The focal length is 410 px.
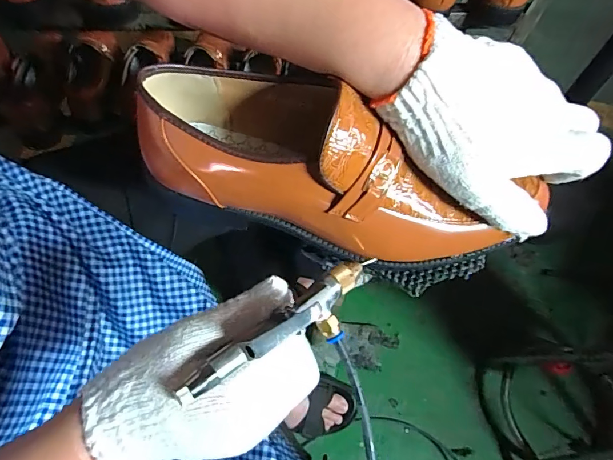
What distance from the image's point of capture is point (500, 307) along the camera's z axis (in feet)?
3.361

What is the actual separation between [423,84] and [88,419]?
24.5 cm

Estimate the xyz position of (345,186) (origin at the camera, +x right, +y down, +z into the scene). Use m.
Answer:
(0.022, -0.025, 0.235)

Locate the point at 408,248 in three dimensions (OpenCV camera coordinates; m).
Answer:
(0.067, 0.012, 0.276)

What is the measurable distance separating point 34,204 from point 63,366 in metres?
0.170

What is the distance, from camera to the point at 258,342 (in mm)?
208

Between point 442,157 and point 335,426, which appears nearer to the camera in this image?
point 442,157

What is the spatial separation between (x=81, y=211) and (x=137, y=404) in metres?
0.312

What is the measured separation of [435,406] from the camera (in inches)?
34.73

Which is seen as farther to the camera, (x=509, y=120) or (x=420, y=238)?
(x=420, y=238)

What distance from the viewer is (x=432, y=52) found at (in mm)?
205

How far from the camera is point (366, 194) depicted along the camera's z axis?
0.786 ft

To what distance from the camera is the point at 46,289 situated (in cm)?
38.8

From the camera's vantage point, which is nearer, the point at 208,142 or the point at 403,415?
the point at 208,142

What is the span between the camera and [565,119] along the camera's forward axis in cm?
24.7

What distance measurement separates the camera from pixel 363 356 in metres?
0.898

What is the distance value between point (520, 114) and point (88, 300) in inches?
17.02

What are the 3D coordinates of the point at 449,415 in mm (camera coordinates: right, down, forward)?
(294, 381, 879)

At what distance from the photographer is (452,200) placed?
256mm

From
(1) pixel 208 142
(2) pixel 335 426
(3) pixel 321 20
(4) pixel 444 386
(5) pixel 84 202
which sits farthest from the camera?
(4) pixel 444 386

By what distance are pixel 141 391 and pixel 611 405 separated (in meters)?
1.002

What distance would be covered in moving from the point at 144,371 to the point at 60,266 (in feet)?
0.851

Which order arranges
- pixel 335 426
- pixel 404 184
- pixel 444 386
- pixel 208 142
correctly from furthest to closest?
pixel 444 386 → pixel 335 426 → pixel 404 184 → pixel 208 142
